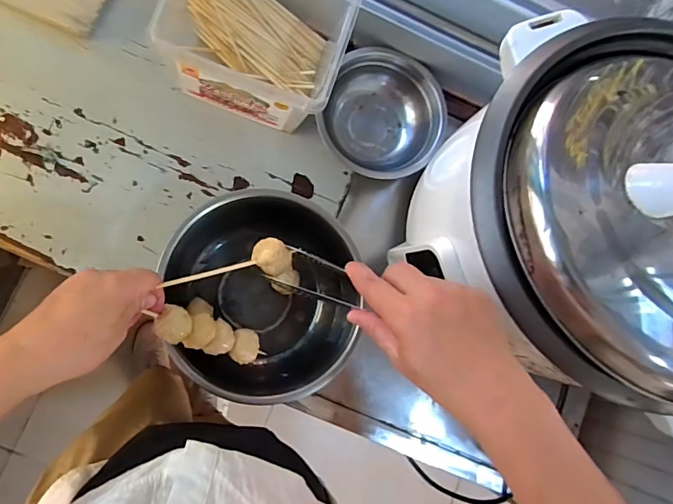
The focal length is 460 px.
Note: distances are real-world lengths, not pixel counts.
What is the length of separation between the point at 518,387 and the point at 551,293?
7.6 centimetres

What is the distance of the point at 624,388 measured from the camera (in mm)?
384

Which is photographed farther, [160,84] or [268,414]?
[268,414]

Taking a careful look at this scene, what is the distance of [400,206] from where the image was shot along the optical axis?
67.0 cm

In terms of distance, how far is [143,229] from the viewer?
535 millimetres

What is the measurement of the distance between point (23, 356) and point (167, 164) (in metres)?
0.328

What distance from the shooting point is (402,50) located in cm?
60.5

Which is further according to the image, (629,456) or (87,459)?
(629,456)

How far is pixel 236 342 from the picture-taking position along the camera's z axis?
45.7cm

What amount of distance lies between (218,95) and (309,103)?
0.408 ft

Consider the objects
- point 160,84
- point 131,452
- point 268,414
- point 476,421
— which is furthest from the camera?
point 268,414

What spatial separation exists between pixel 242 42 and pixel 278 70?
0.054m

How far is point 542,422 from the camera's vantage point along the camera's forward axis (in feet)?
1.082

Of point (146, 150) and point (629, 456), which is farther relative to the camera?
point (629, 456)

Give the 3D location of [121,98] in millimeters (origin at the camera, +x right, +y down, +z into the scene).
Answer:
(-268, -192, 539)

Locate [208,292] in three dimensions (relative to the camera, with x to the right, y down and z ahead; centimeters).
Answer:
(-15.6, 4.9, 53.8)

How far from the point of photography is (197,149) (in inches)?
22.05

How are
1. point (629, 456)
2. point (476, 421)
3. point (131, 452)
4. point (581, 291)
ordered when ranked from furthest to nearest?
point (629, 456), point (131, 452), point (581, 291), point (476, 421)

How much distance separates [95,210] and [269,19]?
31.3cm

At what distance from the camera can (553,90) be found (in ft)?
1.326

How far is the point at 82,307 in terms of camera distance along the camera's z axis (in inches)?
12.37

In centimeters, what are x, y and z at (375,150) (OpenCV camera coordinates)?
(4.7, -13.5, 62.7)

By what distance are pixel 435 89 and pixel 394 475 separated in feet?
4.295
